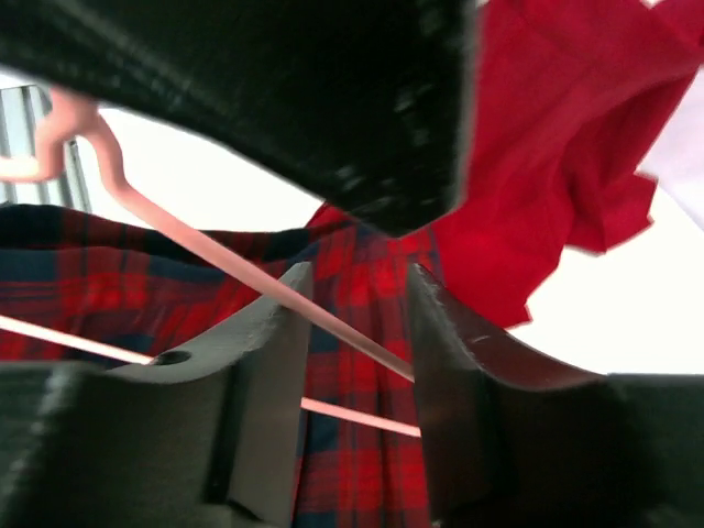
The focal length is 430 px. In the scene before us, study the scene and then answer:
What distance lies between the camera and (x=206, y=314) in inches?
12.98

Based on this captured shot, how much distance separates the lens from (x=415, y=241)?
14.40 inches

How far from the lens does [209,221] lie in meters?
0.501

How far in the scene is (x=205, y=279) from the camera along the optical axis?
34.2 cm
